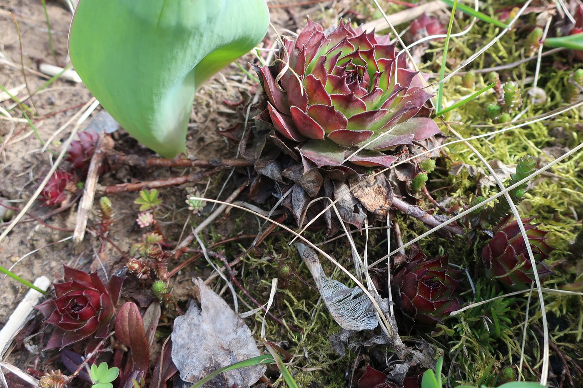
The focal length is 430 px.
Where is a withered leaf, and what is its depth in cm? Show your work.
Position in the image: (374, 195)
Edges: (363, 183), (388, 210)
Size in the image = √((388 - 363)² + (210 - 183)²) = 37 px
Physical size ≈ 1.4 cm
Depth = focal length × physical size / size in the image = 430 × 1.4 / 37 = 16.3 cm
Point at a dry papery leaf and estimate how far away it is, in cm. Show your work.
Position in the image: (340, 297)
Edges: (297, 244), (369, 328)
Size in the image = √((369 - 297)² + (328 - 244)²) = 111 px
Physical size ≈ 4.1 cm
Depth = focal length × physical size / size in the image = 430 × 4.1 / 111 = 15.9 cm
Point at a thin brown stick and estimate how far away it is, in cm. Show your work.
Position in the image: (176, 162)
Edges: (108, 158), (252, 164)
Size in the image = √((252 - 108)² + (164 - 158)²) = 144 px
Physical size ≈ 6.2 cm
Depth = focal length × physical size / size in the image = 430 × 6.2 / 144 = 18.5 cm
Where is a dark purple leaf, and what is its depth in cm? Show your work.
Position in the image: (133, 339)
Edges: (127, 302), (138, 376)
Size in the image = √((138 - 127)² + (376 - 302)²) = 75 px
Physical size ≈ 2.6 cm
Depth = focal length × physical size / size in the image = 430 × 2.6 / 75 = 14.9 cm
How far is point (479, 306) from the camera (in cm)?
16.1
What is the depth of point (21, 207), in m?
0.193
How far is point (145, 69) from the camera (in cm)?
13.7
